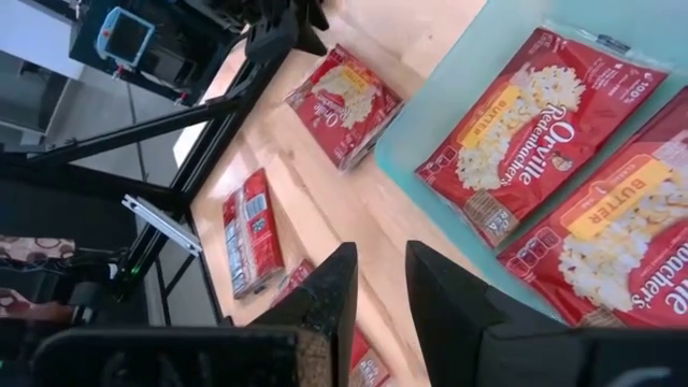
Operator: Is the surface at x=636, y=257 more in the foreground than the surface at x=108, y=135?
Robot: yes
Operator: How far are the surface at x=490, y=312 and the surface at x=108, y=135 from each other (inches)? Just the number.
Robot: 22.8
Operator: How far into the scene is the surface at x=490, y=312, counting from the camera (inches)? Just the number.
Robot: 2.4
